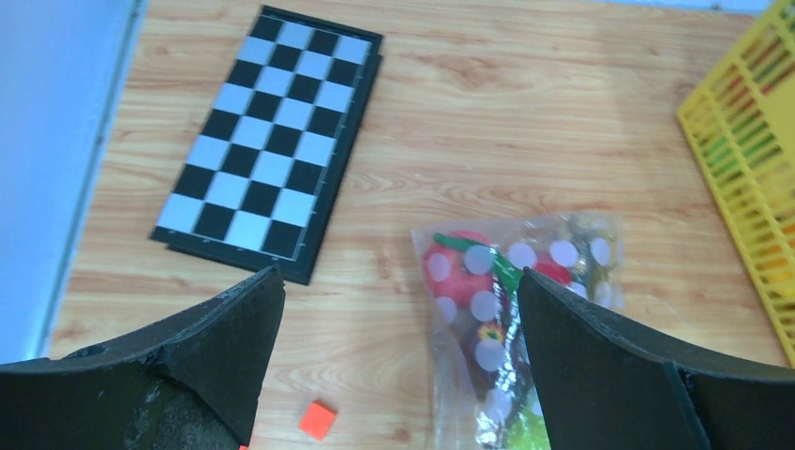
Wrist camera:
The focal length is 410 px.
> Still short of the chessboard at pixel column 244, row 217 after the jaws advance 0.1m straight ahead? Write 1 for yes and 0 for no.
1
